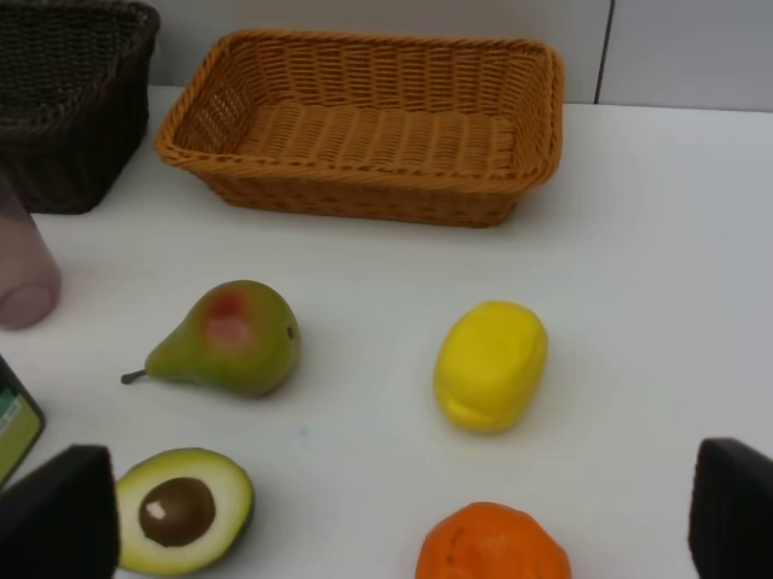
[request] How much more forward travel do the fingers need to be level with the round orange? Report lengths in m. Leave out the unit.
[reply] 0.165
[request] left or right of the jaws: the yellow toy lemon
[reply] right
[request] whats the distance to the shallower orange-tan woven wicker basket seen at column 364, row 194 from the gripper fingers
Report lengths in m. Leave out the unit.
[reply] 0.428
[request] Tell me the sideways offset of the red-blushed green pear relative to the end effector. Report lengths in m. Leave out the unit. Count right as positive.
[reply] -0.096
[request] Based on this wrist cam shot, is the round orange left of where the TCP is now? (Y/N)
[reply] N.
